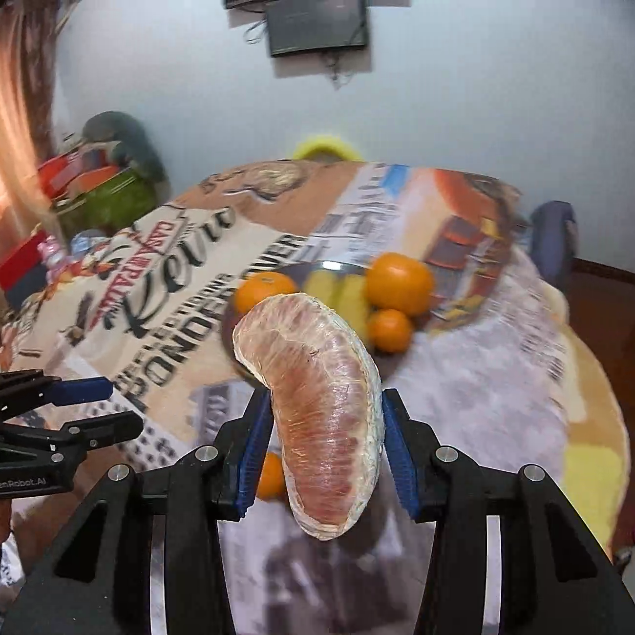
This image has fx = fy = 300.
Distance, the dark round plate at (298, 272) to the plastic-wrapped pomelo wedge at (322, 380)?
Answer: 10 in
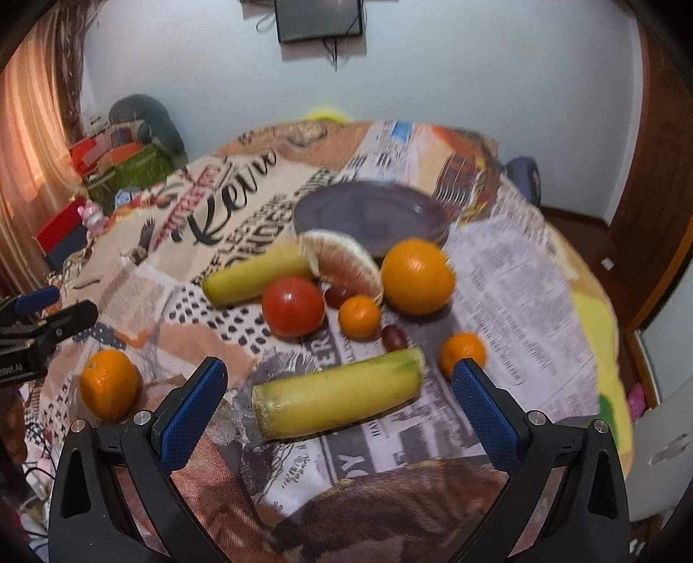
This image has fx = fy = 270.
Distance, the large orange at (417, 276) to the dark plate at (381, 214)?
Answer: 6 in
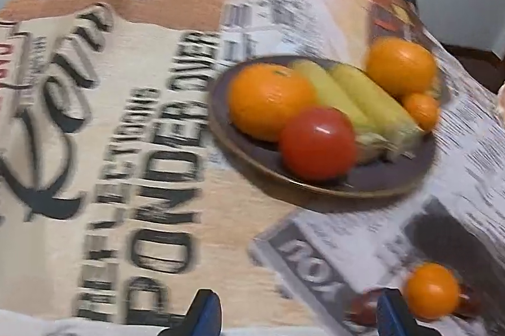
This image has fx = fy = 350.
Distance, the red tomato at (317, 144) to the dark plate at (379, 179)?
Answer: 3 in
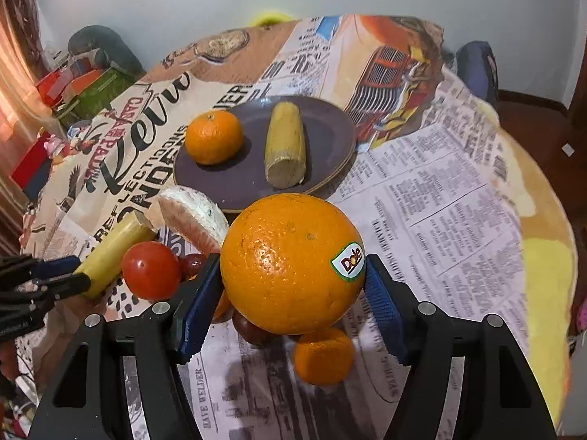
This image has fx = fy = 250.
Distance, the dark plate at (234, 183) to the large orange at (293, 264)?
Answer: 6 in
